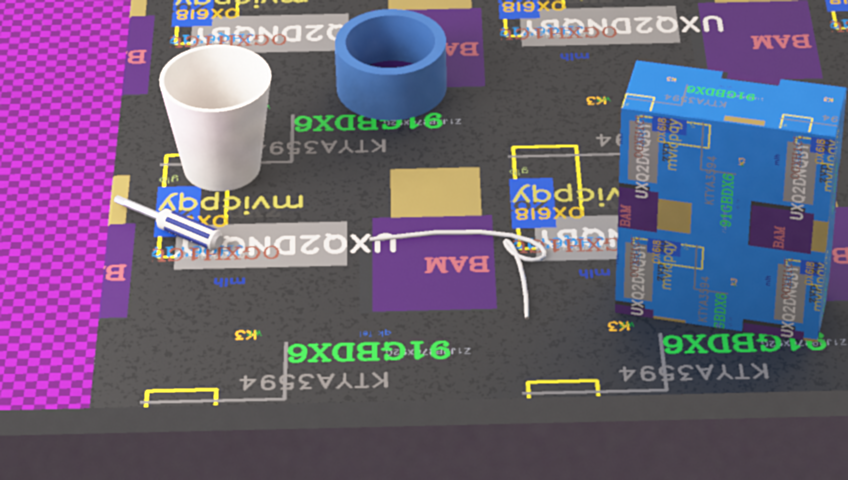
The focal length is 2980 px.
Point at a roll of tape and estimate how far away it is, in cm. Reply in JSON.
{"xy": [391, 84], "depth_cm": 248.8}
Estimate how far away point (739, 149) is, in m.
2.188
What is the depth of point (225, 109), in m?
2.375
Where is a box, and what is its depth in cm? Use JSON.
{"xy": [727, 199], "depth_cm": 222.0}
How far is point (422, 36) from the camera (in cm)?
254.7
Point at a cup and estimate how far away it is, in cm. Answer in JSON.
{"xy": [218, 113], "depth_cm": 237.6}
